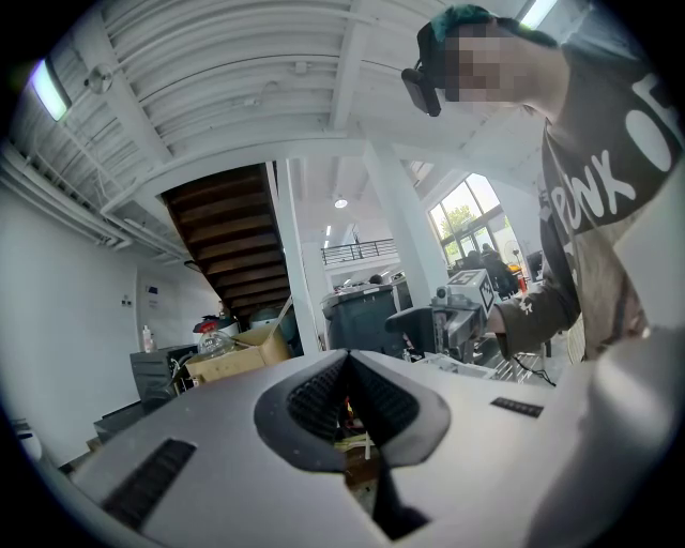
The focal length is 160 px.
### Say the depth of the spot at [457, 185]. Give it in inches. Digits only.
220.6

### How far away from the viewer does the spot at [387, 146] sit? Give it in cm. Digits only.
130.8

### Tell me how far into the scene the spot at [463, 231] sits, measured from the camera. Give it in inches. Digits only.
227.0

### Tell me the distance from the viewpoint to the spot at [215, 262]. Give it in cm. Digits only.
205.3

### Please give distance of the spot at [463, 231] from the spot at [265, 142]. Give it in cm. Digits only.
739.3

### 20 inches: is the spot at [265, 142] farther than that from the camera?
Yes.

